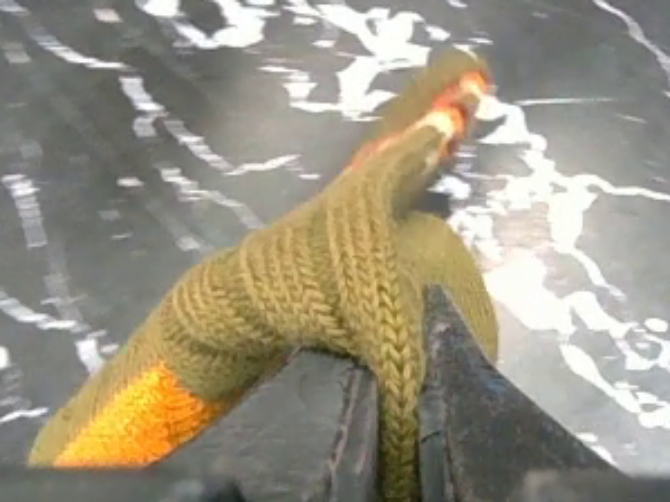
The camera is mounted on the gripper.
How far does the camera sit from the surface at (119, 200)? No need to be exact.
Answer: 32 centimetres
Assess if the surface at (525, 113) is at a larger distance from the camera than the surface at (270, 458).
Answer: Yes
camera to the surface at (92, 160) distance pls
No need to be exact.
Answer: 33 centimetres
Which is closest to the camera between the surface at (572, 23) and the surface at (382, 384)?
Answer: The surface at (382, 384)
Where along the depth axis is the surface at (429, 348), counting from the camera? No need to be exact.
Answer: 11 centimetres
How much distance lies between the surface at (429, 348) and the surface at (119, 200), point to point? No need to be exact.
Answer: 23 centimetres
